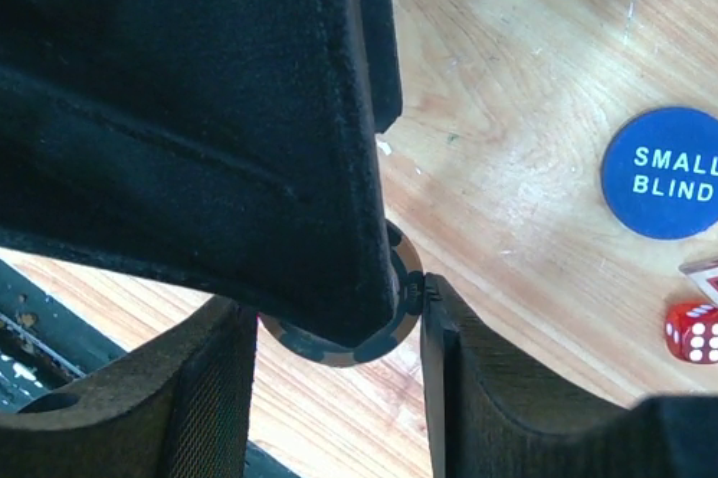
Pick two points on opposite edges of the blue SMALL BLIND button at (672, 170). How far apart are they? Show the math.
Real size ≈ 4.8 cm
Opposite edges: (672, 107), (672, 239)
Apparent size = 239 - 107 = 132 px
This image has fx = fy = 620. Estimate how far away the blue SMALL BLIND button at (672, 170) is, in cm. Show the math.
Depth = focal length · real size / apparent size = 620 · 4.8 / 132 = 22.5 cm
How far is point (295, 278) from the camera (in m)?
0.099
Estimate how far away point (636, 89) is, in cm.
21.9
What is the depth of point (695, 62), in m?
0.215
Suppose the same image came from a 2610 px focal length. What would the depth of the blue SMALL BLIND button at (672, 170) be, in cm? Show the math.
Depth = focal length · real size / apparent size = 2610 · 4.8 / 132 = 94.9 cm
